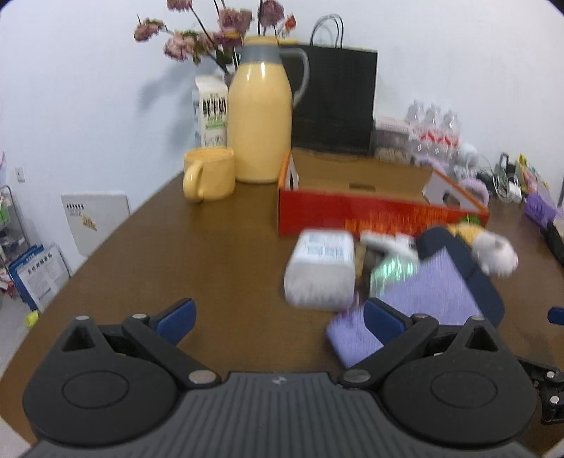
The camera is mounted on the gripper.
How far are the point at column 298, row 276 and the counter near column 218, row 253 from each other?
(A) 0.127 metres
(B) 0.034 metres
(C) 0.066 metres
(A)
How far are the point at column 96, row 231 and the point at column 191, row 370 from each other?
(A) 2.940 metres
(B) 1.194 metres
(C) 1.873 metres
(B)
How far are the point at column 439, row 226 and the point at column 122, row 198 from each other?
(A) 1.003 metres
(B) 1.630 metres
(A)
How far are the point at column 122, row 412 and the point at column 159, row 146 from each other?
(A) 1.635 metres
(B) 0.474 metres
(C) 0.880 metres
(C)
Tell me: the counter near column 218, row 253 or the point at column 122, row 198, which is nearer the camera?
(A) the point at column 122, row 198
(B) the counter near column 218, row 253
(B)
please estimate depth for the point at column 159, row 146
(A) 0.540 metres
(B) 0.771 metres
(B)
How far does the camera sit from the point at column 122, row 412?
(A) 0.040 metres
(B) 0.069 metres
(A)
